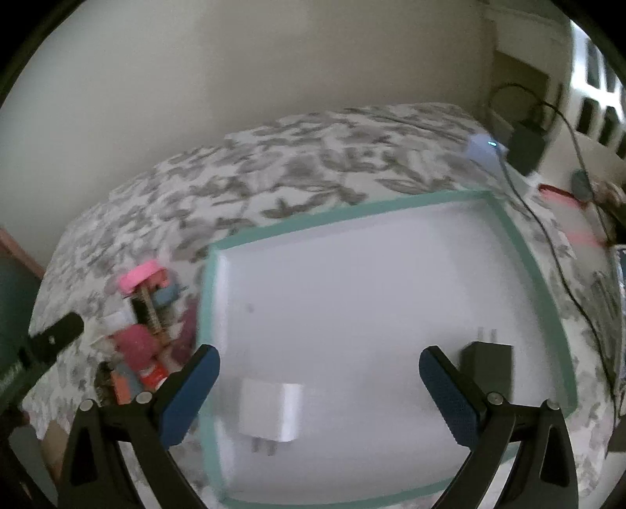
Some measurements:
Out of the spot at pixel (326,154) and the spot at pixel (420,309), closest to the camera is the spot at pixel (420,309).
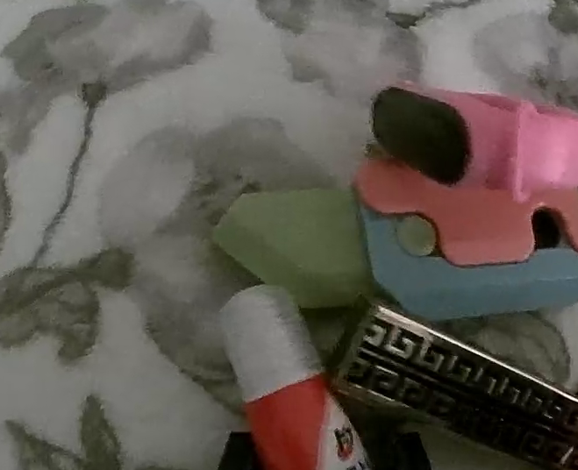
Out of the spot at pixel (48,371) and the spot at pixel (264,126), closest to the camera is the spot at pixel (48,371).
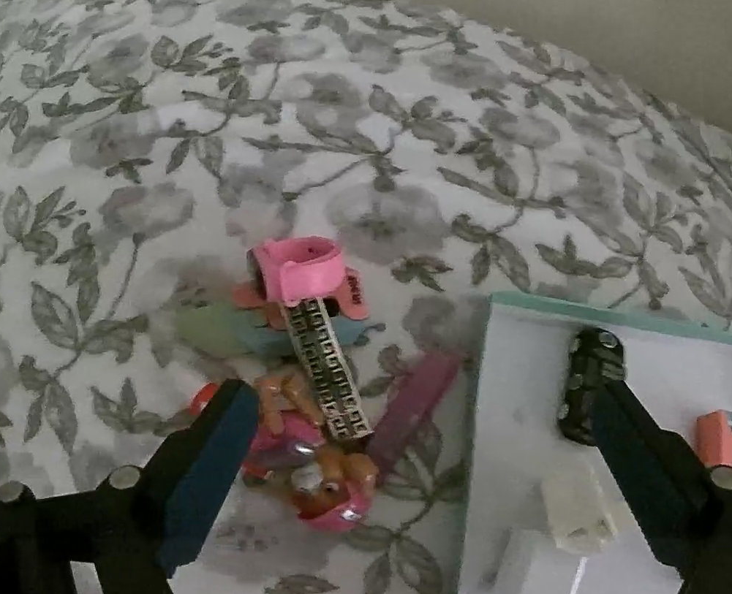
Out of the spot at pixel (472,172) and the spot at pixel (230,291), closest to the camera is the spot at pixel (230,291).
